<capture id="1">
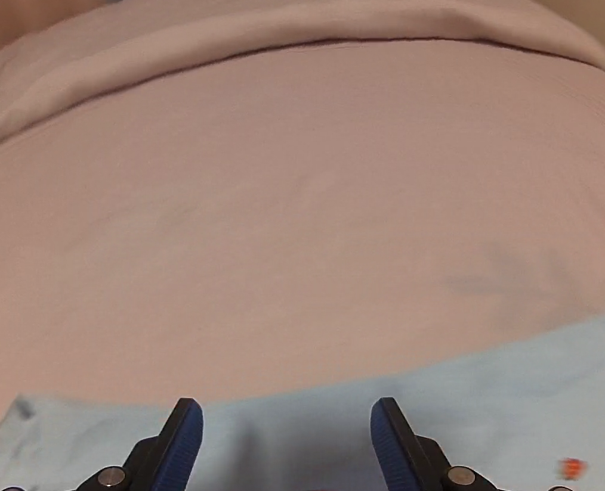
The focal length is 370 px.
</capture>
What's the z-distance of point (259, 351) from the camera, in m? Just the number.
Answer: 0.206
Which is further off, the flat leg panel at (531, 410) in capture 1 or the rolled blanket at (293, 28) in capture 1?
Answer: rolled blanket
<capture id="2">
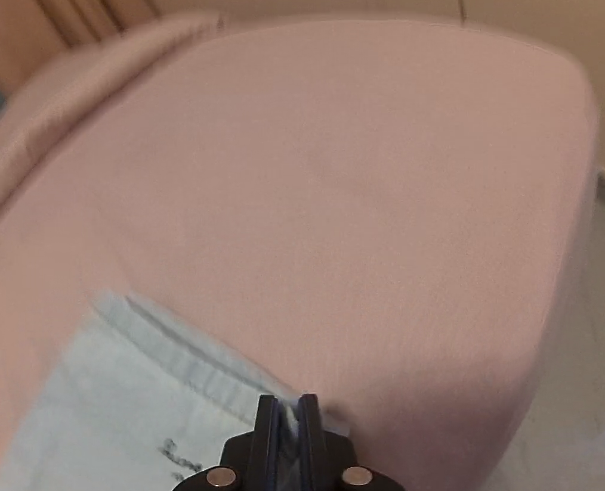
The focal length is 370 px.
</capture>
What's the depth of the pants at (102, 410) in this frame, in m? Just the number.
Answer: 0.153
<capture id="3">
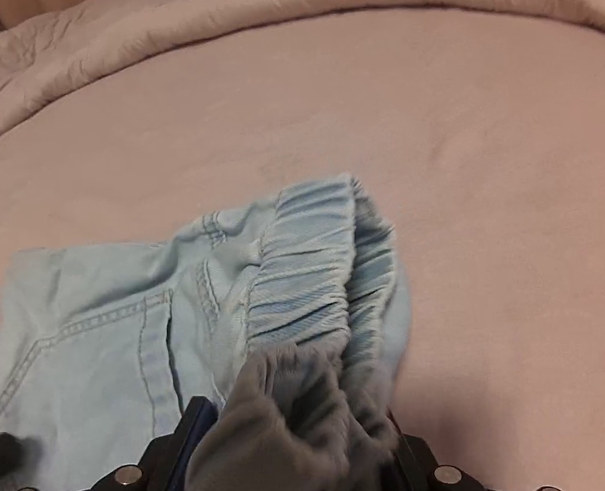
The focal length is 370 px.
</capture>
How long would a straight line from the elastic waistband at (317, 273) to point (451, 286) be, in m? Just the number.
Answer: 0.073
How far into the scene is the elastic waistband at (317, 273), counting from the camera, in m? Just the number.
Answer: 0.123
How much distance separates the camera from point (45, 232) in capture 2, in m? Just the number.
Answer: 0.327
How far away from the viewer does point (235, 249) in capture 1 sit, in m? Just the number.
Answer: 0.255
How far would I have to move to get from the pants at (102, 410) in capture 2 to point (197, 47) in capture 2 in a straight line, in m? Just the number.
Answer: 0.592
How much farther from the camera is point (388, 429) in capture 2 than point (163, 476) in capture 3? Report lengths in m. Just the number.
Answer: 0.053
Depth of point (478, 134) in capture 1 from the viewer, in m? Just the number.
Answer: 0.314
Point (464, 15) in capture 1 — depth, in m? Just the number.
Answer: 0.445
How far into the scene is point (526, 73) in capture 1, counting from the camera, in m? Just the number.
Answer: 0.405
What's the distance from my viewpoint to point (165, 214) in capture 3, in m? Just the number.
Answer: 0.234
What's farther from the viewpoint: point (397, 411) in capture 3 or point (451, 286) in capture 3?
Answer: point (451, 286) in capture 3
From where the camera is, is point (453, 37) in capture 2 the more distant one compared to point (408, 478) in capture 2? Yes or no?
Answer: yes
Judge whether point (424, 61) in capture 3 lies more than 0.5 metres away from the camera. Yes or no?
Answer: no
